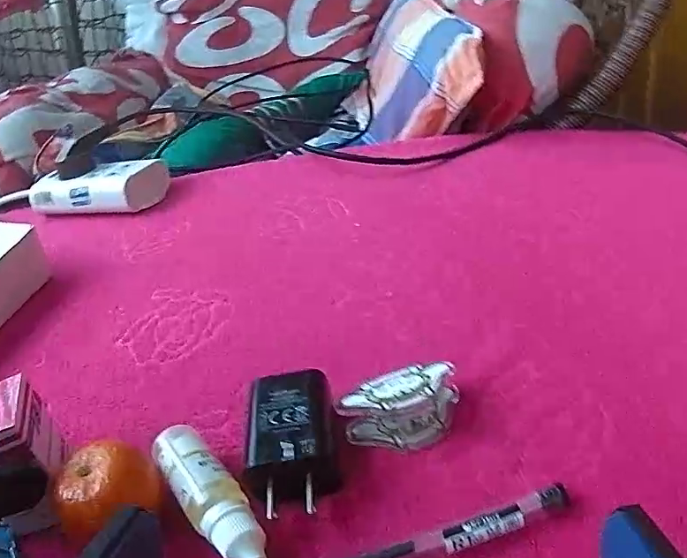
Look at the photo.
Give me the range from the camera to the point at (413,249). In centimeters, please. Looks like 28.9 centimeters.
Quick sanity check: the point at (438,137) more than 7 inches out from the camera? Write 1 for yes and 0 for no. 1
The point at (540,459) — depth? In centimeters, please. That's 16.7 centimeters.
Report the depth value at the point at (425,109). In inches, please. I'd say 16.6 inches.
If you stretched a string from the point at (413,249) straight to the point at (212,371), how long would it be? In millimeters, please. 124 millimeters
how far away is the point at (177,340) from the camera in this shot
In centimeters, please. It's about 25.6 centimeters away.
